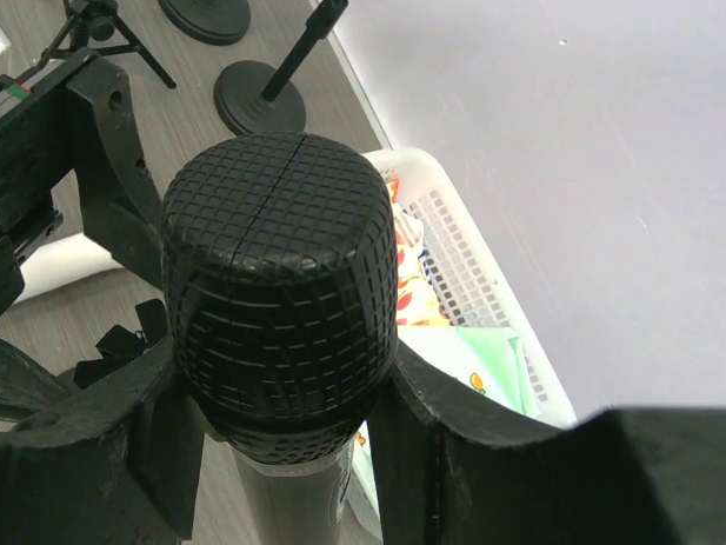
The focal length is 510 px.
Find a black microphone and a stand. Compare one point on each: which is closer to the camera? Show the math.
Black microphone: at (277, 221), depth: about 7.8 cm
Stand: at (205, 8), depth: about 57.7 cm
Compare the depths: 7.8 < 57.7
Closer to the camera: black microphone
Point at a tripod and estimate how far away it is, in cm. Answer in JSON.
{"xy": [93, 20], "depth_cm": 42.0}
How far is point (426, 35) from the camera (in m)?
0.62
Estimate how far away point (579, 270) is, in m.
0.55
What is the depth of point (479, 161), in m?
0.61
